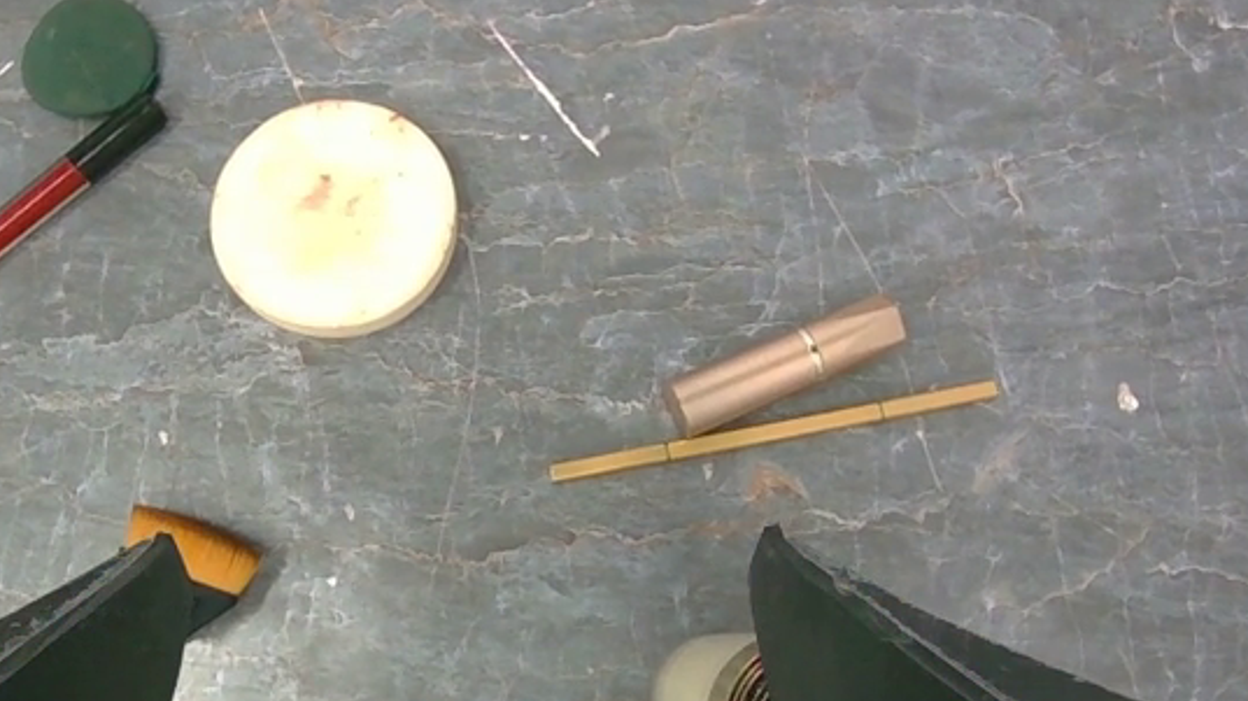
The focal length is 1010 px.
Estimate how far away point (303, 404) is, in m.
0.357
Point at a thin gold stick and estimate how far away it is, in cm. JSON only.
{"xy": [771, 432], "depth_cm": 34.0}
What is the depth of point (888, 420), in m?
0.341
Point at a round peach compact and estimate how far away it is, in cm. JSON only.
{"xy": [334, 217], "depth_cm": 35.6}
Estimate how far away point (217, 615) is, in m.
0.337
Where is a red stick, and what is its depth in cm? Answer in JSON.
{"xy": [50, 194], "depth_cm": 36.9}
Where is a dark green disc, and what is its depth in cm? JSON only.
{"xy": [87, 54], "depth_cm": 38.2}
